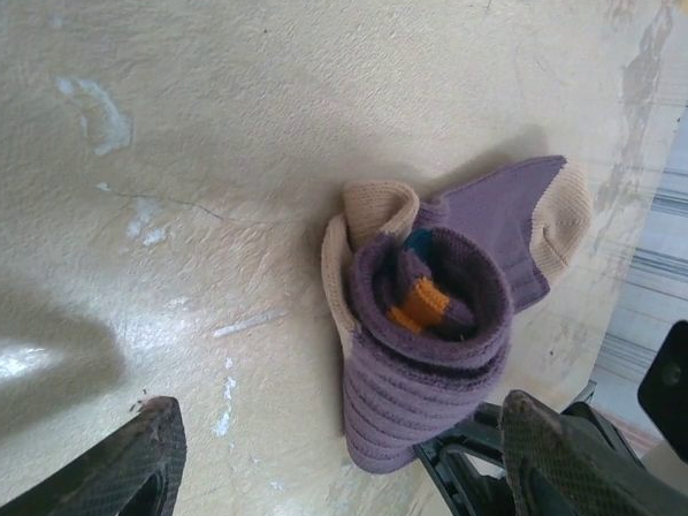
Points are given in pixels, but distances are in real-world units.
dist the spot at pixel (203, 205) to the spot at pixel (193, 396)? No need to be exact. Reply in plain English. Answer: Close to 5 centimetres.
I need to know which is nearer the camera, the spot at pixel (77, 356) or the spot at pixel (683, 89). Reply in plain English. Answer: Closer: the spot at pixel (77, 356)
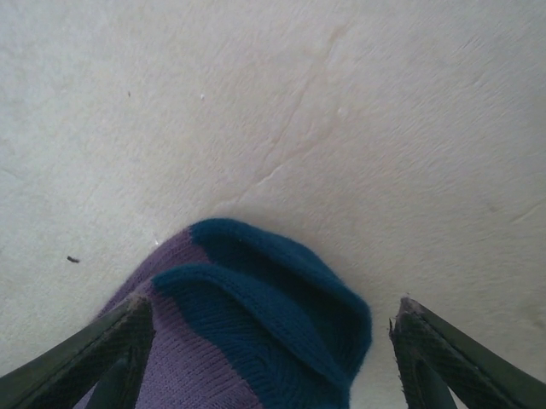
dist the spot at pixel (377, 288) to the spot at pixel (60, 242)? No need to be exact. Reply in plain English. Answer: Close to 12 centimetres.
